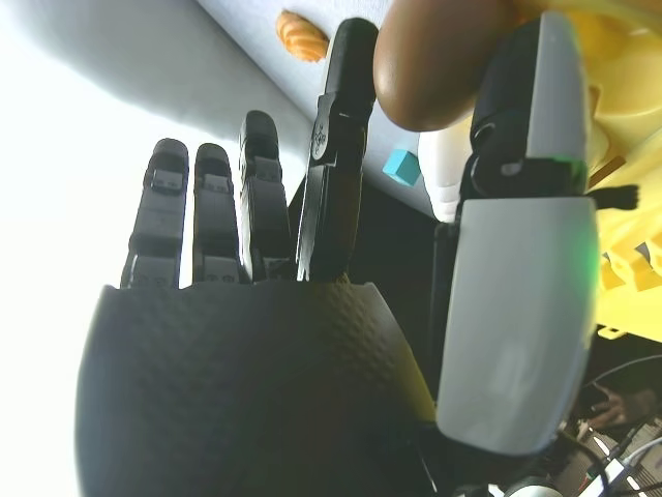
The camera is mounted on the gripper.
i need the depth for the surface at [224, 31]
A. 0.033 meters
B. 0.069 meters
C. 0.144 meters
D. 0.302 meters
D. 0.302 meters

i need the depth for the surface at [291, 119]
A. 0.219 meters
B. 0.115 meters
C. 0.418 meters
C. 0.418 meters

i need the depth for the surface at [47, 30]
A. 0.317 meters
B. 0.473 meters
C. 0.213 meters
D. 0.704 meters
C. 0.213 meters

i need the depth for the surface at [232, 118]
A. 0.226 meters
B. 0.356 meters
B. 0.356 meters

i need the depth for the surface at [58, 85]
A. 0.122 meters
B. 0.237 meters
B. 0.237 meters

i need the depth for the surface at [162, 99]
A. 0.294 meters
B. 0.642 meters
A. 0.294 meters

